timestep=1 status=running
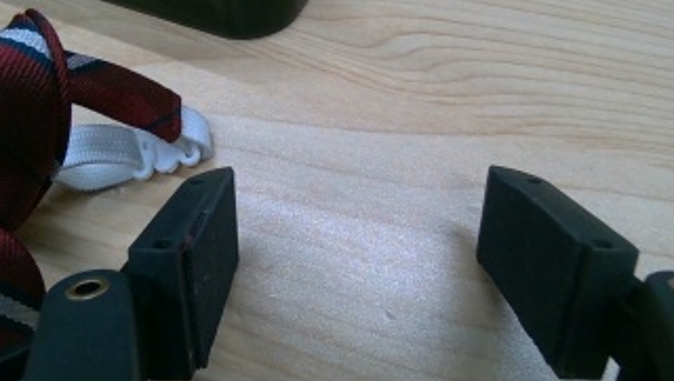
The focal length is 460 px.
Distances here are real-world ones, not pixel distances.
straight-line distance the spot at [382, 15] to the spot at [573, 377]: 0.116 m
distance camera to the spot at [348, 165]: 0.121 m
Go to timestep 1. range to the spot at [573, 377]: 0.073 m
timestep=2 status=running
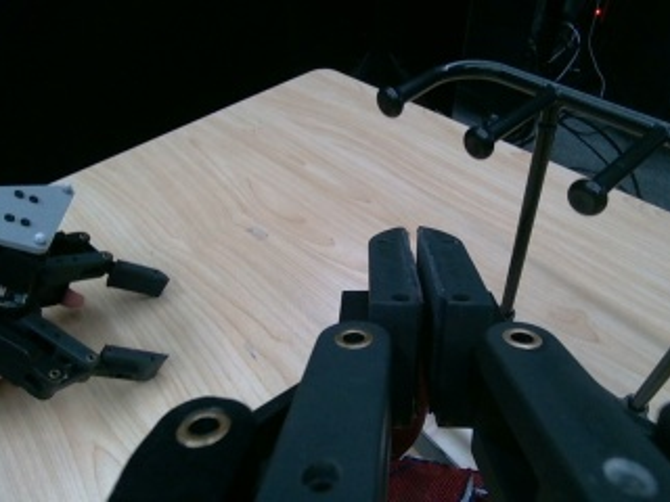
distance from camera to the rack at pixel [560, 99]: 0.177 m
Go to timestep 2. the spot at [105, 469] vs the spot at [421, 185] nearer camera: the spot at [105, 469]
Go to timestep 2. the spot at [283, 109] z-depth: 0.583 m
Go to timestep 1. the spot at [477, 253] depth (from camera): 0.108 m
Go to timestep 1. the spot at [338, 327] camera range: 0.101 m
